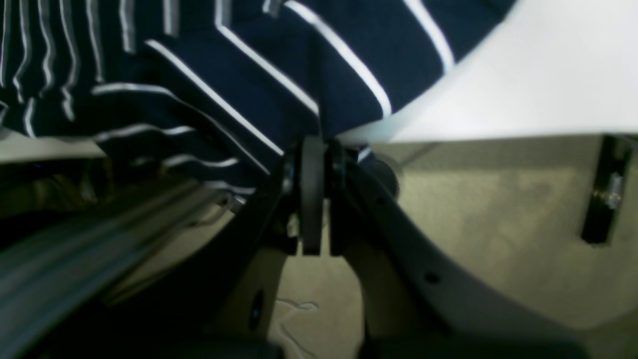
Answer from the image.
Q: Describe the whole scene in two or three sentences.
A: A dark gripper is at a piece of navy cloth with white stripes, which lies partly on a white surface and hangs over its edge. Below is a tan-coloured floor, with blurry dark and grey objects at the left.
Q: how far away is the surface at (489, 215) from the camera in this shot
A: about 0.955 metres
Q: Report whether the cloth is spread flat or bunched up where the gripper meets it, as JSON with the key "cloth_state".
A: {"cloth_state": "bunched up"}
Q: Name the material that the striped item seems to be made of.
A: Soft woven or knitted fabric
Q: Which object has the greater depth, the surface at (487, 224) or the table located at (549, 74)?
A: the surface at (487, 224)
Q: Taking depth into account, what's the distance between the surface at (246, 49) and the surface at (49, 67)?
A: about 0.137 metres
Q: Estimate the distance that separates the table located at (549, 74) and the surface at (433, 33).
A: about 0.071 metres
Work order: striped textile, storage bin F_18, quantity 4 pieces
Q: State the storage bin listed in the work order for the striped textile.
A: F_18
